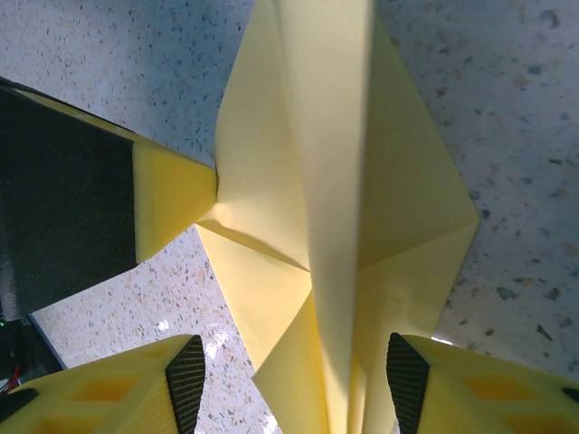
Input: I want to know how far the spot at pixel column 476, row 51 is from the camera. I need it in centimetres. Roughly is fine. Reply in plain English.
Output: In camera coordinates, the spot at pixel column 476, row 51 has a depth of 9 centimetres.
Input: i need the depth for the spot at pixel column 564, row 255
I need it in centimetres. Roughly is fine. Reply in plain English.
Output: Along the camera's viewing axis, the spot at pixel column 564, row 255 is 8 centimetres out.
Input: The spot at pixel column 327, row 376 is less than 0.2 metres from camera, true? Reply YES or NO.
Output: YES
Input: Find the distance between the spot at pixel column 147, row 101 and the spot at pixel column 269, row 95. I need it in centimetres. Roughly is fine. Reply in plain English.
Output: The straight-line distance between the spot at pixel column 147, row 101 and the spot at pixel column 269, row 95 is 8 centimetres.
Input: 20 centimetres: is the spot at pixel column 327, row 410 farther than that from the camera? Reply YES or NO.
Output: NO
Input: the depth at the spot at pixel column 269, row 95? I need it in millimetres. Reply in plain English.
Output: From the lens, the spot at pixel column 269, row 95 is about 129 millimetres away.
